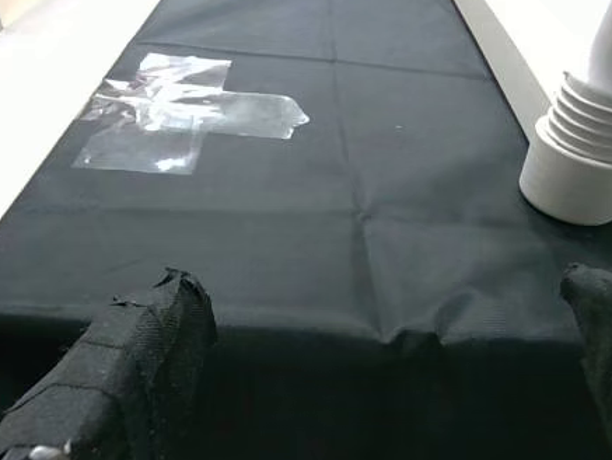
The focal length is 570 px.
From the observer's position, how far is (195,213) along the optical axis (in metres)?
0.257

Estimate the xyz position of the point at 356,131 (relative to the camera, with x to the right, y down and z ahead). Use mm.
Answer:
(29, -57, 331)

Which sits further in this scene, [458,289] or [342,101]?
[342,101]

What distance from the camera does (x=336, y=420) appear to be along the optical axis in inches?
8.37

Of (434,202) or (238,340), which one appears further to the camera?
(434,202)

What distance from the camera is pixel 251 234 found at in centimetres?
24.7

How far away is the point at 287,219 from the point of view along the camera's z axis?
25.7 cm

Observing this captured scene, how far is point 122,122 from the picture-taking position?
319mm

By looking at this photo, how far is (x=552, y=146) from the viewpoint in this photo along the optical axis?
0.845ft

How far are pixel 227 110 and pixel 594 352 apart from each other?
0.280 m

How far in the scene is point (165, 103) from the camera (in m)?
0.341

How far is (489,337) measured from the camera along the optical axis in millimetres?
205

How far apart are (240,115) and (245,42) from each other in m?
0.118

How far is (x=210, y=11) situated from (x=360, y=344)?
14.31 inches

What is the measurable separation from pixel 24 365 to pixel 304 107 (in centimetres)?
21.1

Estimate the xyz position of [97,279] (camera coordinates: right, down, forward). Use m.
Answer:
(-0.078, 0.019, 0.219)

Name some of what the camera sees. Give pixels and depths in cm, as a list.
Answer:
- black cloth [322, 111]: 34.9 cm

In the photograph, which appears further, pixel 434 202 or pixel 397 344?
pixel 434 202
